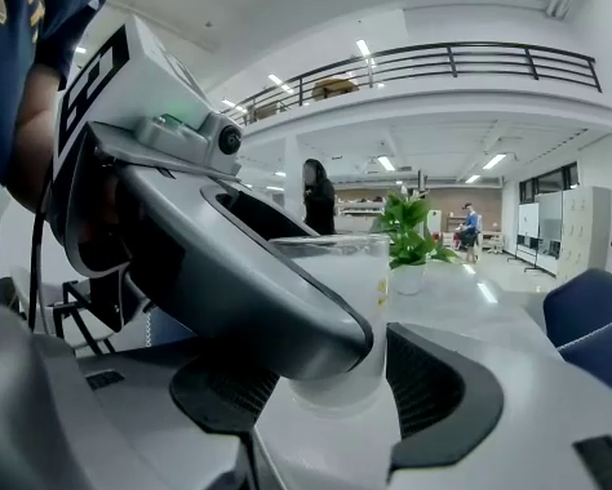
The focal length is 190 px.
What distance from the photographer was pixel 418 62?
1.88 metres

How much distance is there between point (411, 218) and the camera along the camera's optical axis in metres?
0.46

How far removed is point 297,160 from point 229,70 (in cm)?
395.7

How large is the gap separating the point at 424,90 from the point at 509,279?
389.3 cm

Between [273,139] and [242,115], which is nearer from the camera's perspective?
[273,139]

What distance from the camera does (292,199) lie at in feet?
10.78

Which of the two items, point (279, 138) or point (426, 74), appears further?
point (279, 138)

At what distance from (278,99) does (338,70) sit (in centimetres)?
134.5

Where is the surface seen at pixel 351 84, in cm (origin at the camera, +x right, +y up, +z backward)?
(70.8, 273.4, -262.4)

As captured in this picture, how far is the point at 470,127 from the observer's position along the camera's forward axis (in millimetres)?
2225

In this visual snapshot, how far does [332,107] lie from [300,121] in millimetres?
649

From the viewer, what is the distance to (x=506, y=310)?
0.34 m

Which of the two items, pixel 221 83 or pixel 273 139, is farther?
pixel 221 83

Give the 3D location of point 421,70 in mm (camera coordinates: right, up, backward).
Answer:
(1630, 2577, -1901)

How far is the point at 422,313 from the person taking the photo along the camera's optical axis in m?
0.42

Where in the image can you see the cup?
(364, 284)

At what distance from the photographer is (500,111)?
4.454ft

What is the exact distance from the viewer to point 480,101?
1.45 m
